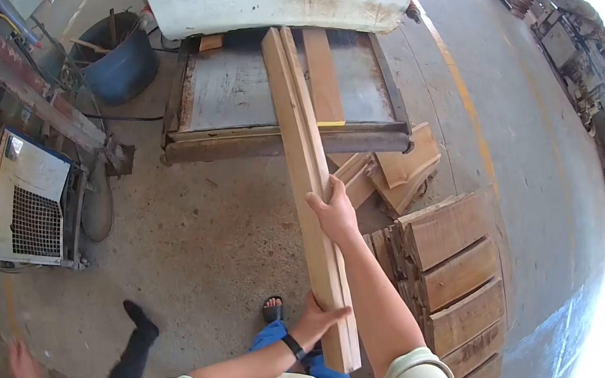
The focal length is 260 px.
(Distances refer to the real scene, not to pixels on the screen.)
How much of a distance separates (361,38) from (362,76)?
17.9cm

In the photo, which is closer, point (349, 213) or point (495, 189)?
point (349, 213)

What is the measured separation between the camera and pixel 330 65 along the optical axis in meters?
0.70

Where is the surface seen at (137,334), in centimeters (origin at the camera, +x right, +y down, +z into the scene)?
(-92.2, 85.2, 107.5)

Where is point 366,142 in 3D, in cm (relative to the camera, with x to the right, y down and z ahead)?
(17.6, -12.6, 68.6)

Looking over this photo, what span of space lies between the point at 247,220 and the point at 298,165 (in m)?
0.93

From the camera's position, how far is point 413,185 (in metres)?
1.43

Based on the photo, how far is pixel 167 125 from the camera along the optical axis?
0.62m

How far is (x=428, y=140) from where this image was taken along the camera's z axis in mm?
1483

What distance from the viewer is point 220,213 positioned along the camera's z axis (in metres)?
1.41

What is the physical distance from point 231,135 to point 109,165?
4.495 feet

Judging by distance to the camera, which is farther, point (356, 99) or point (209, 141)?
point (356, 99)

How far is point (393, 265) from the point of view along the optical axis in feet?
4.12

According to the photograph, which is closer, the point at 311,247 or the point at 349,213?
the point at 349,213

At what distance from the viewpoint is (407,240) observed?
108.5cm

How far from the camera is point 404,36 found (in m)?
2.00

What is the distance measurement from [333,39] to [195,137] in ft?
1.81

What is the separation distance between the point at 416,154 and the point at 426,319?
900mm

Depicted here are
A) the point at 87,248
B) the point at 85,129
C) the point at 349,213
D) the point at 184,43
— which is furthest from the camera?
the point at 87,248

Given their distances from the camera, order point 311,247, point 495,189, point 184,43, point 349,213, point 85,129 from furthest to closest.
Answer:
1. point 495,189
2. point 85,129
3. point 184,43
4. point 311,247
5. point 349,213

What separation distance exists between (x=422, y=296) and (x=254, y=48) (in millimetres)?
1202

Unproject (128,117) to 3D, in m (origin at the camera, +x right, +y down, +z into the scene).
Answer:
(-1.277, -0.532, 1.529)

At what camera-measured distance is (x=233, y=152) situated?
643mm
